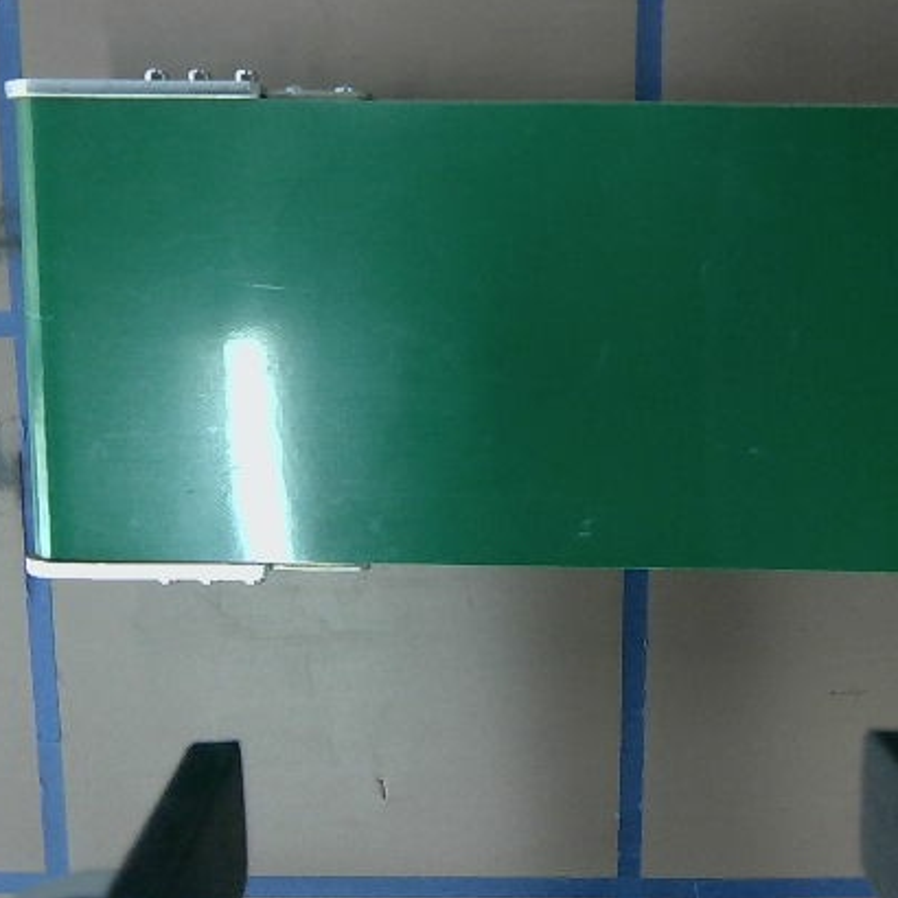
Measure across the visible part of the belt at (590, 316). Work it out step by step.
Real span ≈ 14.8 cm
Edge pixels: (587, 567), (593, 107)
Span in the image = √((593 − 587)² + (567 − 107)²) = 460 px
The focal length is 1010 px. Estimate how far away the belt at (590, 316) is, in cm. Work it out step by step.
Depth = focal length × real span ÷ span in the image = 1010 × 14.8 ÷ 460 = 32.5 cm
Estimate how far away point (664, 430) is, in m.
0.33
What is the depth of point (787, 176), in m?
0.32
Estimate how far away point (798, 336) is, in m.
0.33
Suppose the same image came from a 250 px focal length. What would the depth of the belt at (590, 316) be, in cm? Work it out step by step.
Depth = focal length × real span ÷ span in the image = 250 × 14.8 ÷ 460 = 8.0 cm
